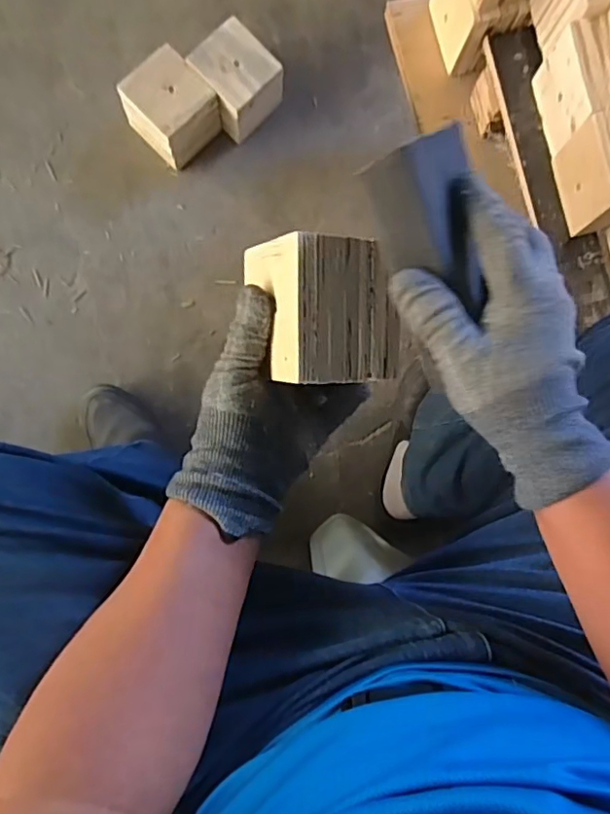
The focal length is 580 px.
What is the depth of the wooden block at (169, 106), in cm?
79.6
